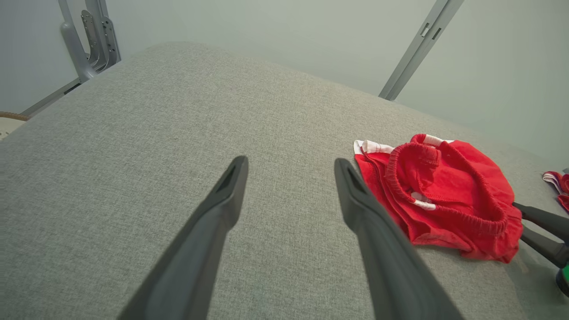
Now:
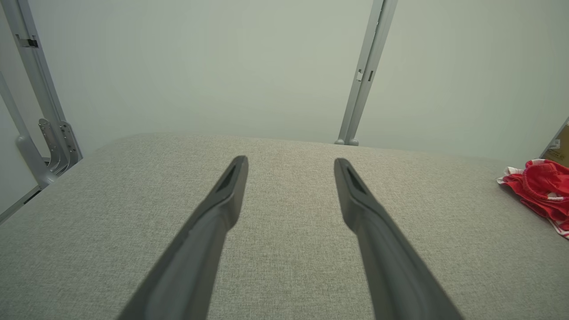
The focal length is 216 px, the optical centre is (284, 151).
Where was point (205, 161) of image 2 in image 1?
[256, 81]
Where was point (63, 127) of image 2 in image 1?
[105, 23]
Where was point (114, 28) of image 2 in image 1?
out of view
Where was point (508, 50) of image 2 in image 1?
out of view
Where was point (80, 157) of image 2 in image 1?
[118, 58]
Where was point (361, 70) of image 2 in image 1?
[428, 24]
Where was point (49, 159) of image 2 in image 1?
[88, 55]
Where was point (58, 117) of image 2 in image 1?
[100, 11]
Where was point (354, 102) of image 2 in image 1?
[408, 60]
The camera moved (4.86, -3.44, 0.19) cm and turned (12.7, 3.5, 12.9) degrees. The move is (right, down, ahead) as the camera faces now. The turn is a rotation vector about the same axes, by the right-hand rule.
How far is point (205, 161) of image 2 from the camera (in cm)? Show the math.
Same point in image 1: (256, 81)
Lens distortion: small
Without the rotation = (256, 81) rotated by (-12.7, -3.5, -12.9) degrees = (235, 139)
Shift in x = 235 - 205 = 30 px
Pixels from centre = 235 - 284 = -49 px
Depth = (focal length * move right - pixels from centre * move ahead) / shift = (216 * 4.86 - (-49) * 0.19) / 30 = (1049.76 - (-9.31)) / 30 = 1059.07 / 30 = 35.3 cm
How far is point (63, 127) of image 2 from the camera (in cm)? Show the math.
Same point in image 1: (105, 23)
Lens distortion: too large to triangulate
Estimated depth: about 60.2 cm
